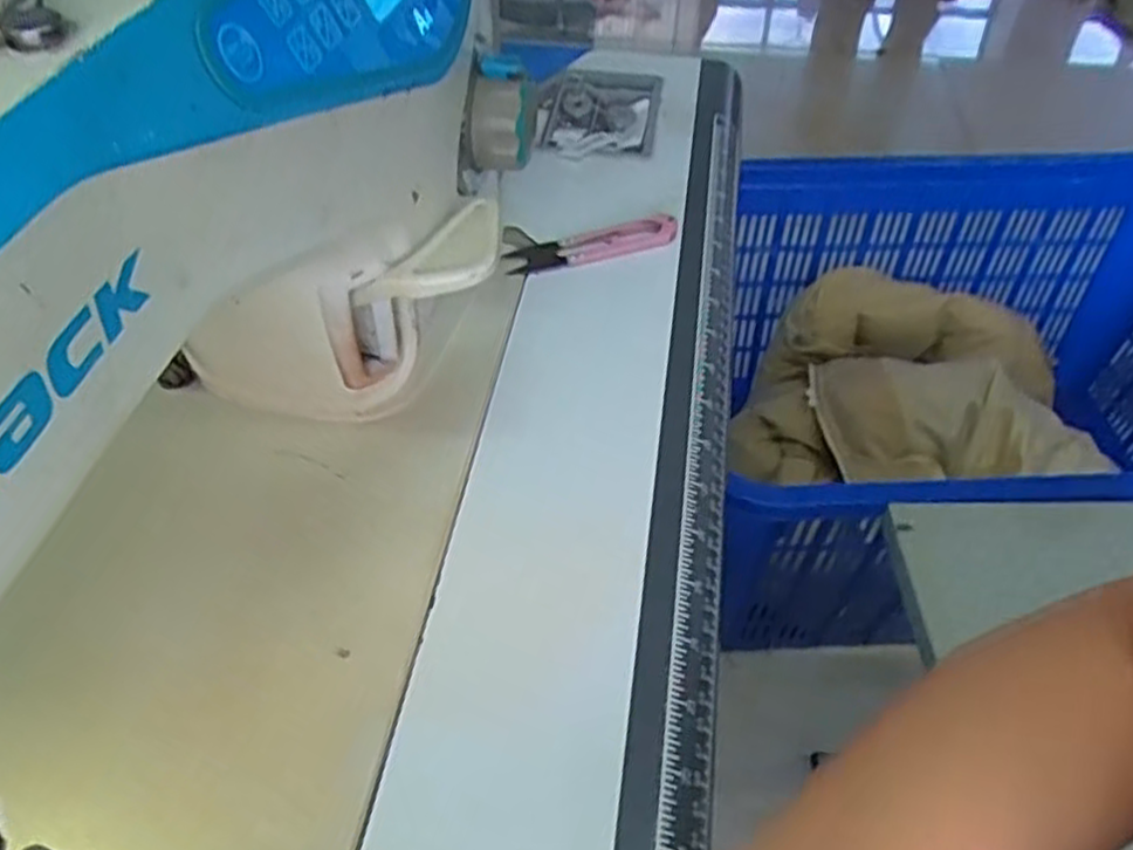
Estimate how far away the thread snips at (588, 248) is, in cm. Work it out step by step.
Edge pixels: (502, 260), (677, 223)
Real size ≈ 10.3 cm
Apparent size = sqrt((677 - 502)^2 + (260 - 223)^2) = 179 px
Focal length ≈ 870 px
Distance = focal length * real size / apparent size = 870 * 10.3 / 179 = 50.1 cm
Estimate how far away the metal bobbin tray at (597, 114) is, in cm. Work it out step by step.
Edge pixels: (536, 114), (657, 114)
Real size ≈ 8.7 cm
Apparent size = 657 - 536 = 121 px
Distance = focal length * real size / apparent size = 870 * 8.7 / 121 = 62.6 cm
